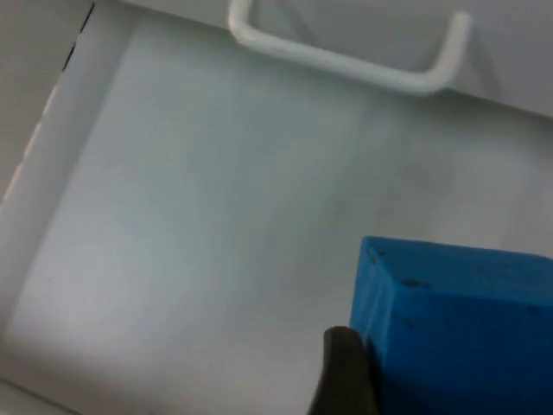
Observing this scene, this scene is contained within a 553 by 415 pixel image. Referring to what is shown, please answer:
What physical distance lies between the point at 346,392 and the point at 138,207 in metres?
0.212

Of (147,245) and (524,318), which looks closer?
(524,318)

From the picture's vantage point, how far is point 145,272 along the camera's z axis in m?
0.266

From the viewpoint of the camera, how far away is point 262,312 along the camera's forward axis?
256 mm

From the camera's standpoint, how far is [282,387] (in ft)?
0.805

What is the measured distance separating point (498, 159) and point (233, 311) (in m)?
0.148

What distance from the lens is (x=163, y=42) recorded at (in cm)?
28.8

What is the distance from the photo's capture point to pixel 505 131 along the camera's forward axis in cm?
26.2

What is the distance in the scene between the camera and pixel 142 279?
0.264m

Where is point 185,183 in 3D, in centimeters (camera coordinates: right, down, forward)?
(-4.8, -2.1, 27.8)

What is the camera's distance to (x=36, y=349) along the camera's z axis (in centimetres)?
25.3

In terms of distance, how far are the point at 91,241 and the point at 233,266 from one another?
0.075 metres

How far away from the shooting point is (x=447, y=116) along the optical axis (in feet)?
0.884

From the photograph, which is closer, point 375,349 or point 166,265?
point 375,349

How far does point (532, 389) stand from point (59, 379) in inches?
8.51

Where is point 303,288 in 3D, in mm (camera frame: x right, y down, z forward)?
(14, 32, 259)
